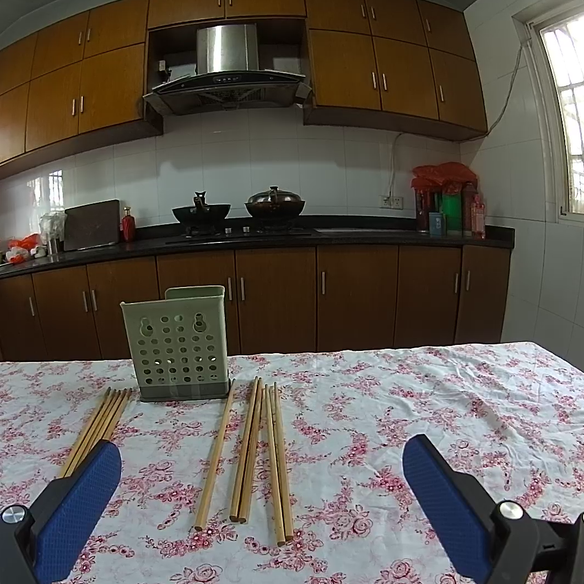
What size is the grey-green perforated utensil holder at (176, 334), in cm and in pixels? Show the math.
True size ≈ 15.4 cm
Opposite edges: (171, 288), (177, 399)
Size in pixels = √((177 - 171)² + (399 - 288)²) = 111 px
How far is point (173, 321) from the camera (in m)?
0.412
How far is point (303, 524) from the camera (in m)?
0.252
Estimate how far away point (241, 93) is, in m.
1.487
